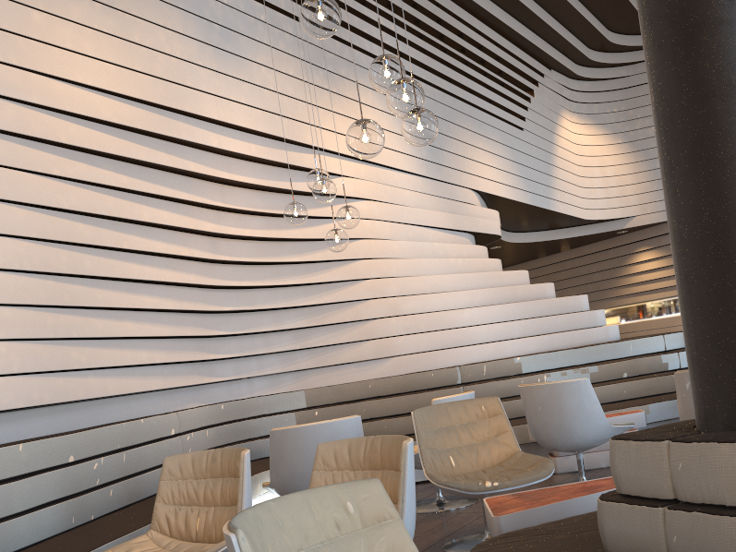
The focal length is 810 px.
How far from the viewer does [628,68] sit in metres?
14.2

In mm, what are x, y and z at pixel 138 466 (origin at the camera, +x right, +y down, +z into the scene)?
(-1506, 1244, 5246)

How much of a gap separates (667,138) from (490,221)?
733cm

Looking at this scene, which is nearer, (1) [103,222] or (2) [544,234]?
(1) [103,222]

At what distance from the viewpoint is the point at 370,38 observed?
26.9 ft

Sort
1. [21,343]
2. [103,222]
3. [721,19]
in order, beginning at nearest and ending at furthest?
[721,19] < [21,343] < [103,222]

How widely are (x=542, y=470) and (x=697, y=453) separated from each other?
2006 mm

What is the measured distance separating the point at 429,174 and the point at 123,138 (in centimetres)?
414

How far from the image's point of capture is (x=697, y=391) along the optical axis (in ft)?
7.69

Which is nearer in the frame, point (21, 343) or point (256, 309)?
point (21, 343)

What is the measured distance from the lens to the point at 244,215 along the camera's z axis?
643cm

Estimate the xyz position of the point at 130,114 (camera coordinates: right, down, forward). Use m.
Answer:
(-1.46, -0.99, 5.21)

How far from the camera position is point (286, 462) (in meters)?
4.61

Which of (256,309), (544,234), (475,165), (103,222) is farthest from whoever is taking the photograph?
(544,234)

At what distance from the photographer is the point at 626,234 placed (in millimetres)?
14990

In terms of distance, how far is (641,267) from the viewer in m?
15.0

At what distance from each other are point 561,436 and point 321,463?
2.47 metres

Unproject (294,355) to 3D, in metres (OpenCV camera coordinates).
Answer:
(-0.65, 0.70, 7.12)

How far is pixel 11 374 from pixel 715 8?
12.1 feet

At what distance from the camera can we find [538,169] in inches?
467

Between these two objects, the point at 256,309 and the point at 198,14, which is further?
the point at 256,309

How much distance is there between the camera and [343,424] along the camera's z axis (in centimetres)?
466

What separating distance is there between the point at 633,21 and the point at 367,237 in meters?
8.13
